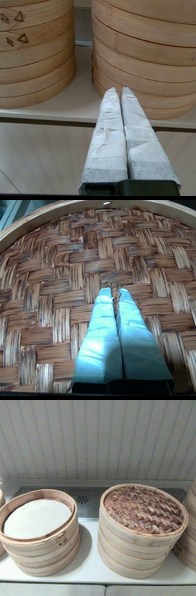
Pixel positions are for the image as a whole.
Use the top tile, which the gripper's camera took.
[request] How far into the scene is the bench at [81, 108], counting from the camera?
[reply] The z-distance from the camera to the bench at [81, 108] is 0.354 m.
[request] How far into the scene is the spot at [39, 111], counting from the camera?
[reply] The z-distance from the camera to the spot at [39, 111] is 0.346 m.
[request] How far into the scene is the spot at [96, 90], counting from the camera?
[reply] The z-distance from the camera to the spot at [96, 90] is 0.387 m.
